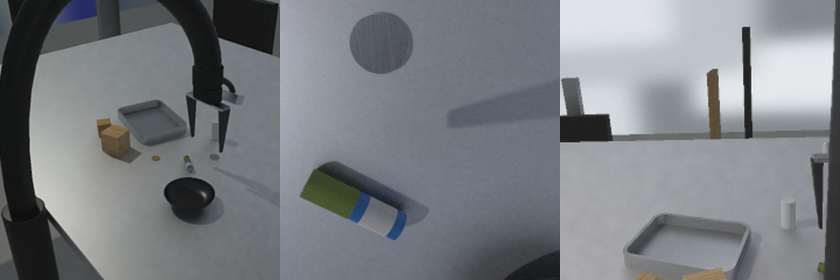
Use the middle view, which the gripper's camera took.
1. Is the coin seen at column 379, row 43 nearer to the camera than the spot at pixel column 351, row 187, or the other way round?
The coin seen at column 379, row 43.
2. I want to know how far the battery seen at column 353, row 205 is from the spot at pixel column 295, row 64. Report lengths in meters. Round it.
~0.07 meters.
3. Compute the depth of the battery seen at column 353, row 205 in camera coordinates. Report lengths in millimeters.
~161 millimeters.
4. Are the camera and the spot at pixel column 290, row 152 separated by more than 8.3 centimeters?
Yes.
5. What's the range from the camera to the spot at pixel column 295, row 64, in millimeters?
~148 millimeters.
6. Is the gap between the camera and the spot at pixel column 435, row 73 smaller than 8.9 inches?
Yes.
